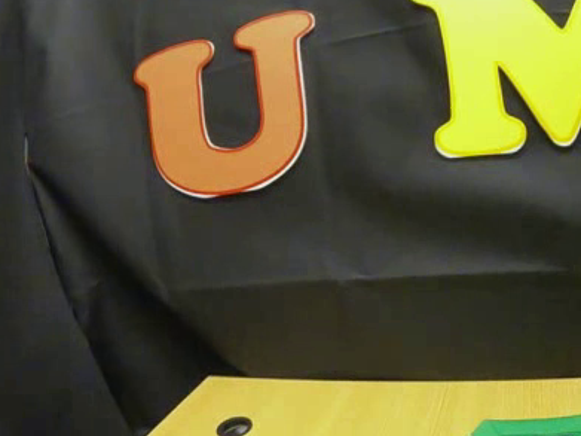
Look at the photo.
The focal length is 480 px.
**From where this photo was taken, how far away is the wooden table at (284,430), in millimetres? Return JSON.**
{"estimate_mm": 563}

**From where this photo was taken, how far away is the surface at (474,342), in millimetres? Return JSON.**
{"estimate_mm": 571}

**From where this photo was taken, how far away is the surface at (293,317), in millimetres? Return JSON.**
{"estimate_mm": 671}

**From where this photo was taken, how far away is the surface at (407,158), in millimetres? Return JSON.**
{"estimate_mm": 573}

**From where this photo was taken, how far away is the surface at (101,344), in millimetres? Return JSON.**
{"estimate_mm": 806}

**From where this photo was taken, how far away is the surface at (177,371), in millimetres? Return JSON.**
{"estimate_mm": 796}

